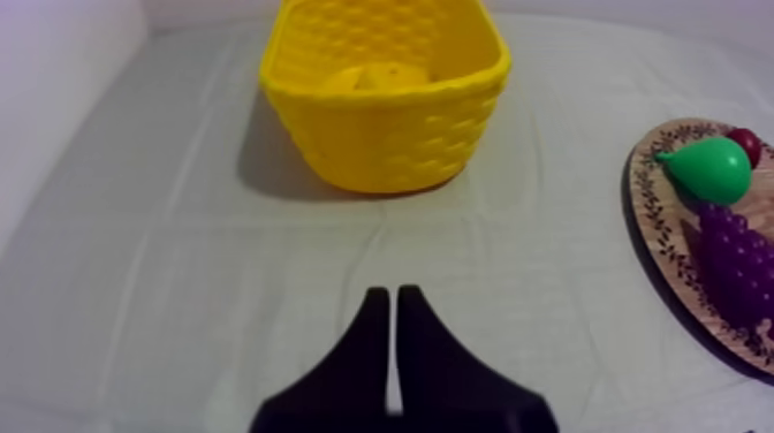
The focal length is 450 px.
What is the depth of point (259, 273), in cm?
33.3
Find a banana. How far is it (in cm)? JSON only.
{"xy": [376, 77], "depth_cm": 47.9}
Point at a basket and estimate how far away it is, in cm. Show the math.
Position in the image: (392, 144)
Edge pixels: (266, 97), (498, 97)
Apparent size = 498 - 266 = 232 px
Physical size ≈ 17.0 cm
Distance = focal length · physical size / apparent size = 450 · 17.0 / 232 = 33.0 cm
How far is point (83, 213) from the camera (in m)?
0.383
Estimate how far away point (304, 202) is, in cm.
37.9
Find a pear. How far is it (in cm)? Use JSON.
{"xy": [714, 168], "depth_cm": 32.7}
